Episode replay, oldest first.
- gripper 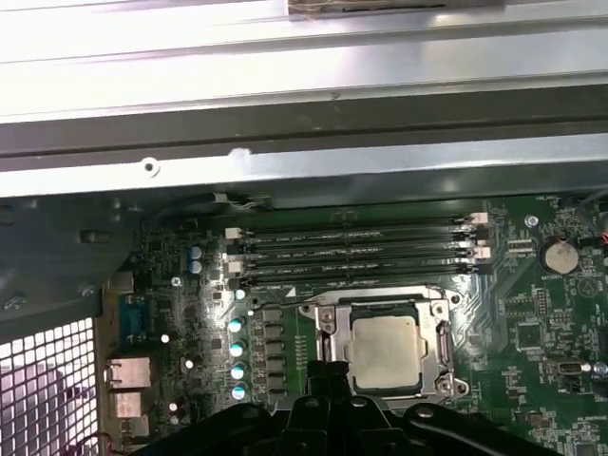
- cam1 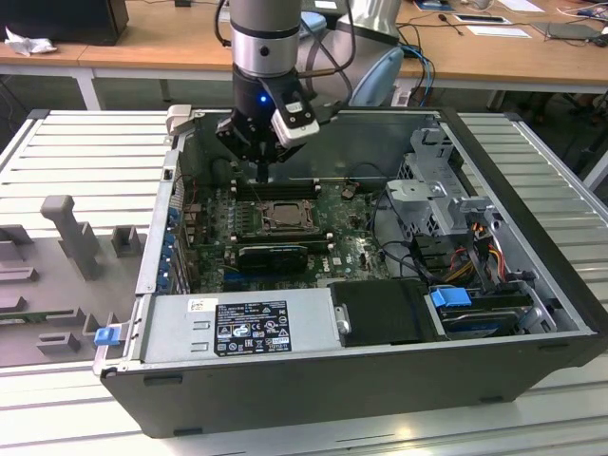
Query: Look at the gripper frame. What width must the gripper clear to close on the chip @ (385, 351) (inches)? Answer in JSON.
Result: {"result_in": 1.7}
